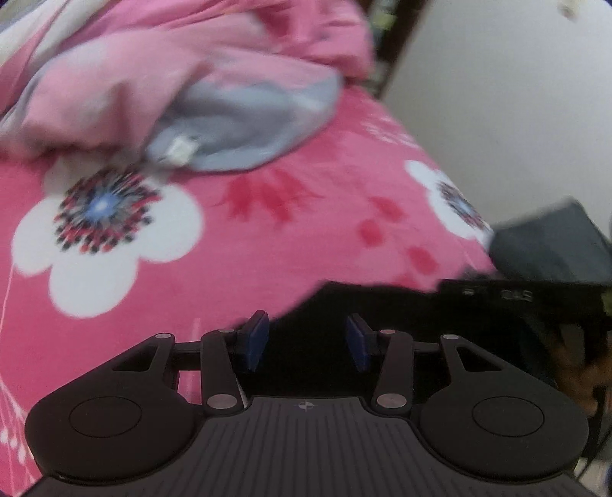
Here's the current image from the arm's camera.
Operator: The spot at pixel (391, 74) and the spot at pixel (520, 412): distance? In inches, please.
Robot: around 75.3 inches
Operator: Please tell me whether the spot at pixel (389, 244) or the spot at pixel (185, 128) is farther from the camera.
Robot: the spot at pixel (389, 244)
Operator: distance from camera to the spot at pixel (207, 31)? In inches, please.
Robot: around 14.8 inches
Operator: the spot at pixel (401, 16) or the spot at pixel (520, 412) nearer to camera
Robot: the spot at pixel (520, 412)
